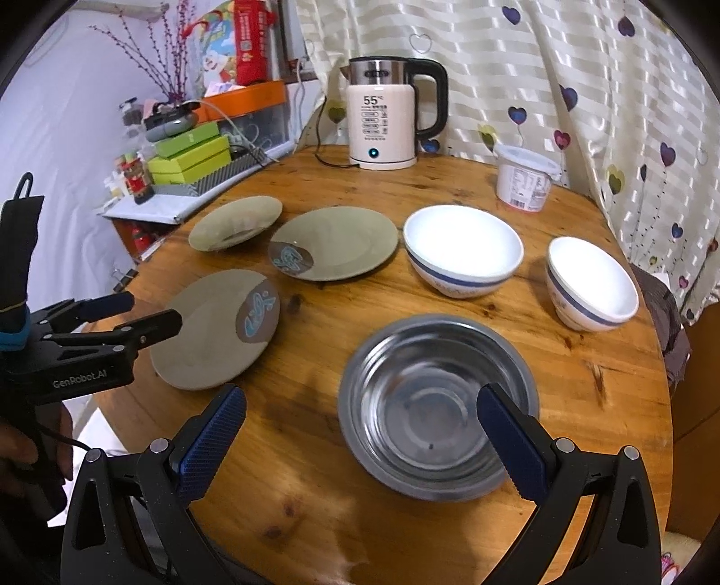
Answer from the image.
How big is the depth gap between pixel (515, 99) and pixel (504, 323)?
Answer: Around 19.2 centimetres.
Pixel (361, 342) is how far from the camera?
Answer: Around 23.4 centimetres.
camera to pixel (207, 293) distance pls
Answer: Around 27.9 centimetres.
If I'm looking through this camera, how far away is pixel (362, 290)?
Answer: Around 27.6 centimetres.
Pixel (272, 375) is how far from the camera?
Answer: Around 21.7 centimetres.
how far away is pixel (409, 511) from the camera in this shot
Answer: Around 13.9 centimetres.
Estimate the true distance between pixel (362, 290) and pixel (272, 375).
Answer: Around 12.1 centimetres.
